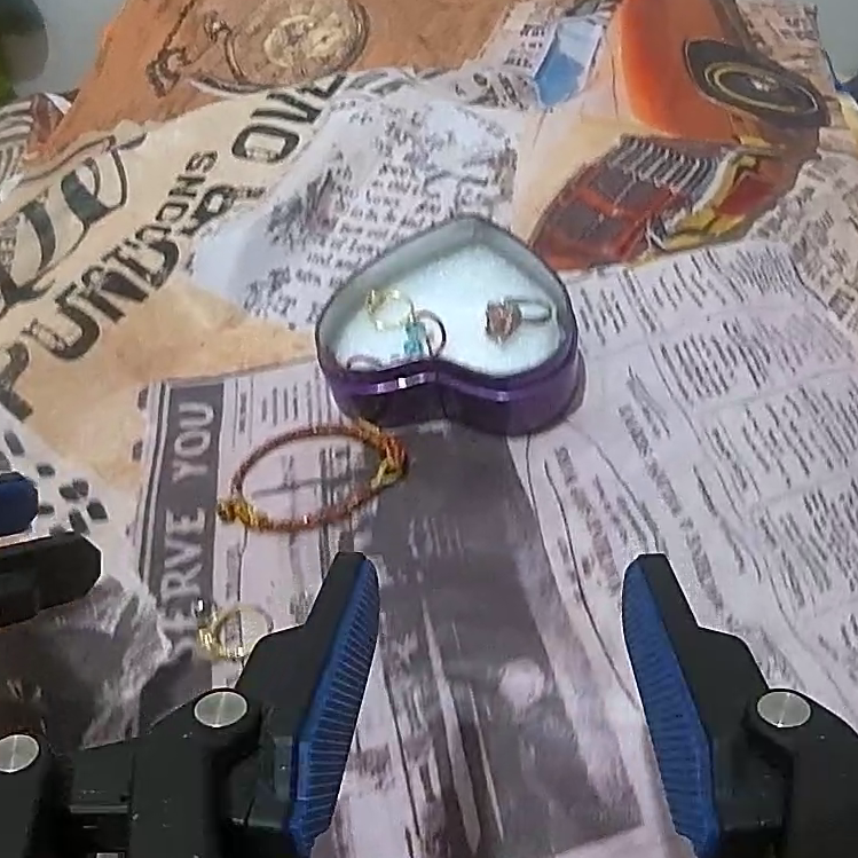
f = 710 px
Can the hand, opened 190 mm, get around the purple heart-shaped tin?
yes
How far do you reckon the newspaper-print blanket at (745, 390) is from the purple heart-shaped tin at (470, 403)?
~110 mm
